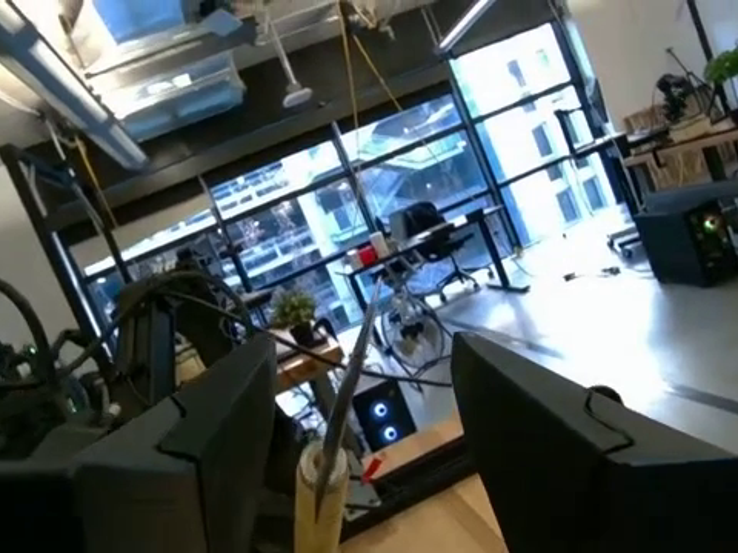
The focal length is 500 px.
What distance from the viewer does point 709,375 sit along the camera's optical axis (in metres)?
2.22

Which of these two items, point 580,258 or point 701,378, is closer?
point 701,378

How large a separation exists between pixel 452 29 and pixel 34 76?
3.46 meters

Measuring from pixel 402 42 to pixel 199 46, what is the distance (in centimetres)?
192.8

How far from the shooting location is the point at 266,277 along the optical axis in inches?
172.50

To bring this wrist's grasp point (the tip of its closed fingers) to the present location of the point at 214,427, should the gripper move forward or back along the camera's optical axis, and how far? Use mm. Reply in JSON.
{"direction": "back", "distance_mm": 44}

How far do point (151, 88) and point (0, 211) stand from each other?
1.46 metres

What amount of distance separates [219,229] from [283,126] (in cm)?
107.6

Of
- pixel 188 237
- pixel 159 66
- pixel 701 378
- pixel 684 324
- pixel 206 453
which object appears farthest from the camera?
pixel 188 237

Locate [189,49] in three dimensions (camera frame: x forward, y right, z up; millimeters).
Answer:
(3475, -1289, 1632)

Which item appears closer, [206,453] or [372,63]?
[206,453]

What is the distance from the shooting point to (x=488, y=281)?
494.2 centimetres

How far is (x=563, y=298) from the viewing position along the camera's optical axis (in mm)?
3918

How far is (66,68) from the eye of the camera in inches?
103.18

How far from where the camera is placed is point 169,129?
415.8 centimetres

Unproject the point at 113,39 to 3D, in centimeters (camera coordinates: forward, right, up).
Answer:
(298.9, -160.9, 149.5)

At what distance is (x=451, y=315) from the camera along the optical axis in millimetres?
4647

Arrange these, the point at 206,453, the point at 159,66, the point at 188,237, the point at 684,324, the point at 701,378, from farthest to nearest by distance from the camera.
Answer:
the point at 188,237, the point at 159,66, the point at 684,324, the point at 701,378, the point at 206,453

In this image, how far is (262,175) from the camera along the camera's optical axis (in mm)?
4380

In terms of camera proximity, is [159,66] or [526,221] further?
[526,221]

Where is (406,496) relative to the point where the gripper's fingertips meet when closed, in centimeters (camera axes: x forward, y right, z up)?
(55.4, 4.7, -27.3)

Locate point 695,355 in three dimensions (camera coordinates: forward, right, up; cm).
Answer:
(240.6, 149.2, -36.3)

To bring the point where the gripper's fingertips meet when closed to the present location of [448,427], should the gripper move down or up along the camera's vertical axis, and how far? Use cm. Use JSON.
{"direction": "down", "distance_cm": 22.2}

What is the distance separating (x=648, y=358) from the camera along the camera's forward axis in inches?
100.77

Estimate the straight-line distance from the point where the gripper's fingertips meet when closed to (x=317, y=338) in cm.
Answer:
172.8

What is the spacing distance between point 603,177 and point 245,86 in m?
3.33

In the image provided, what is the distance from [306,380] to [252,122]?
3328 millimetres
